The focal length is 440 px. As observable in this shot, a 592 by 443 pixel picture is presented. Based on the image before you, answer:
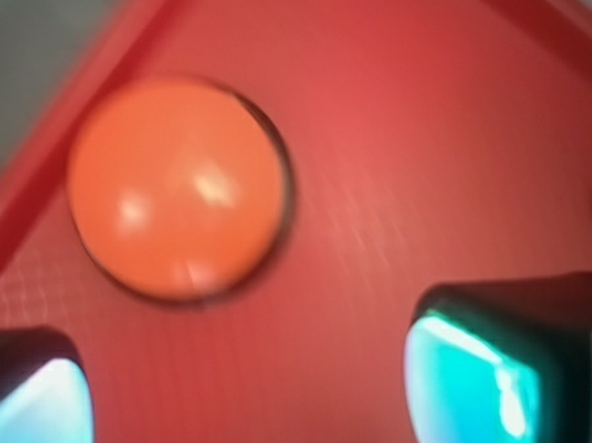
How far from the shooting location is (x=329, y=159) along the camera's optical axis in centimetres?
17.7

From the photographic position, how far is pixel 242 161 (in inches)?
5.62

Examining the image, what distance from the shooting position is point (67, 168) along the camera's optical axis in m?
0.164

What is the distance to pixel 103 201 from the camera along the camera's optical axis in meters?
0.138

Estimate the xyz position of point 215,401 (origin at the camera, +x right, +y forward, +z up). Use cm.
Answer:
(-3.1, 17.0, -7.1)

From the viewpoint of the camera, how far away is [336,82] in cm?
17.8

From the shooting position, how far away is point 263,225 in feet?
0.477

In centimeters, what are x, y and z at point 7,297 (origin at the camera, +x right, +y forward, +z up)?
(-11.5, 16.2, -3.1)

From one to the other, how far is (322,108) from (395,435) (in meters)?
0.135

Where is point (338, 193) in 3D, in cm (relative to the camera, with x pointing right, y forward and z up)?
(1.7, 17.7, 1.1)

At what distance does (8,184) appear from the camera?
0.151m

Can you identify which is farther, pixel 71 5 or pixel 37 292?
pixel 71 5

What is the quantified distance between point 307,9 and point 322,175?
7.0cm

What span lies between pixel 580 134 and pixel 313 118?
0.381 feet

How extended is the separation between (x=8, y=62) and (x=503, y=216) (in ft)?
0.844

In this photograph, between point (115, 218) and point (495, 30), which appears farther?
point (495, 30)

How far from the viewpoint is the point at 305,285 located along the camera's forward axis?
17.5 centimetres

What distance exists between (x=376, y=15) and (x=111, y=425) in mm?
200

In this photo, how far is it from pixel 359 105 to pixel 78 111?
11.2 cm

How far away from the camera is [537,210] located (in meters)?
0.186

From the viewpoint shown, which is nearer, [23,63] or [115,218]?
[115,218]
